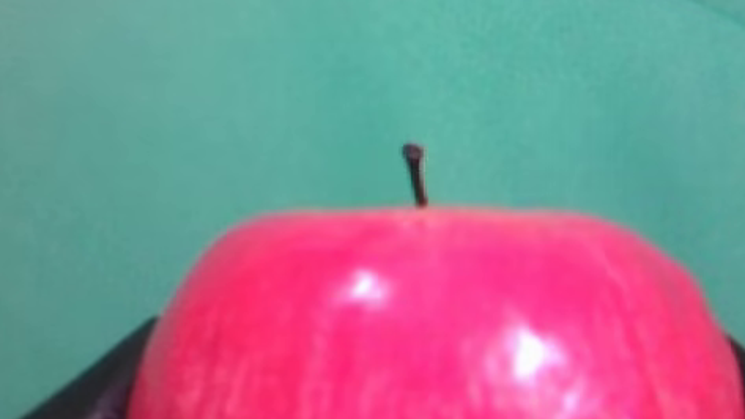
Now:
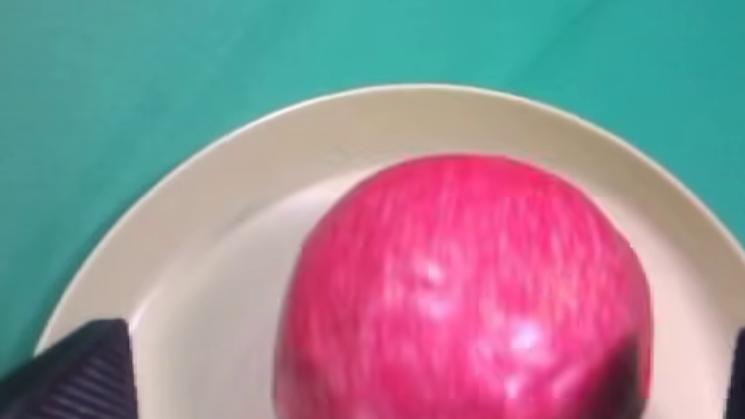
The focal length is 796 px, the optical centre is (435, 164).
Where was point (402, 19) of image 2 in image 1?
out of view
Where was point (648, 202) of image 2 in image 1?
out of view
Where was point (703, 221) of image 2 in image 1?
out of view
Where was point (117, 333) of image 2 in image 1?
on the gripper
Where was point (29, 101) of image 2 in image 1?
out of view
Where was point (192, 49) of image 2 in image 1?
out of view
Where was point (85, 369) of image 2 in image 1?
on the gripper
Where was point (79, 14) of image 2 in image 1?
out of view
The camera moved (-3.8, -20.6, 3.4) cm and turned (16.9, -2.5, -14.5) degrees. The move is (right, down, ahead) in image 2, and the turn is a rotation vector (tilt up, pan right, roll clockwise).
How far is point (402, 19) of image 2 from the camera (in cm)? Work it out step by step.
Match in image 1: out of view, so can't triangulate
Estimated depth ~ 26.5 cm
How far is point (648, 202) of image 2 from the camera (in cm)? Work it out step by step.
Match in image 1: out of view, so can't triangulate
Estimated depth ~ 22.9 cm
